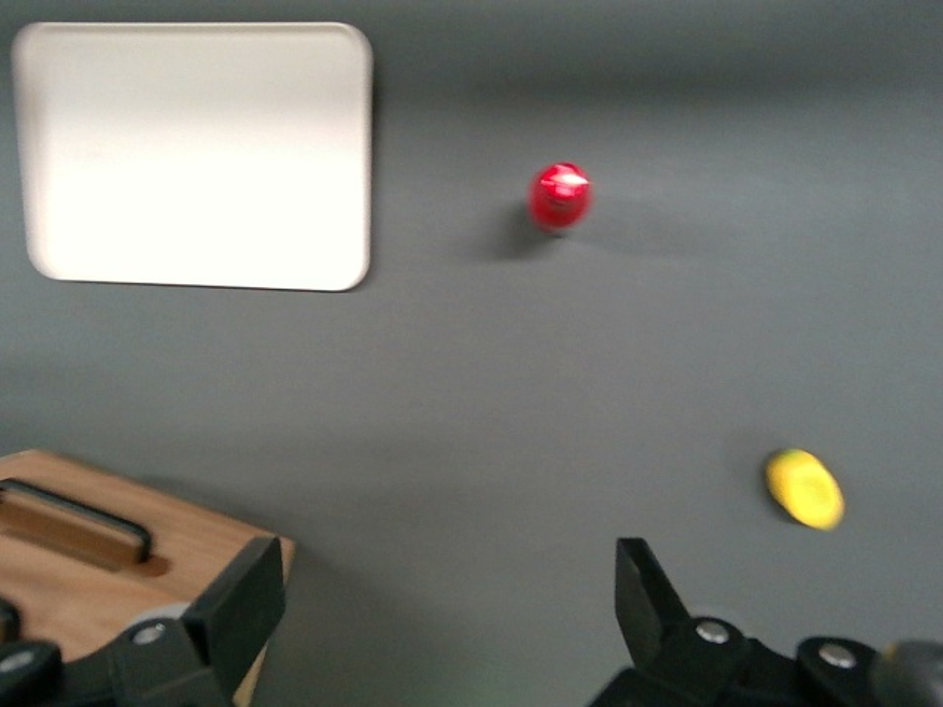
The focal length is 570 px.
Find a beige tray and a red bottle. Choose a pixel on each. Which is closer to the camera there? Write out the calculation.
Beige tray: at (193, 155), depth ≈ 60.9 cm
Red bottle: at (560, 196), depth ≈ 41.5 cm
Compare the depths: 41.5 < 60.9
Closer to the camera: red bottle
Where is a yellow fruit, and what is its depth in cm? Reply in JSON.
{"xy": [806, 491], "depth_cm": 56.4}
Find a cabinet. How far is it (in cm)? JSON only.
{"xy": [179, 553], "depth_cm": 56.8}
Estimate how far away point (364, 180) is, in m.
0.596
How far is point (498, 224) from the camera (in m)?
0.593
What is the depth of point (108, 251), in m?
0.630
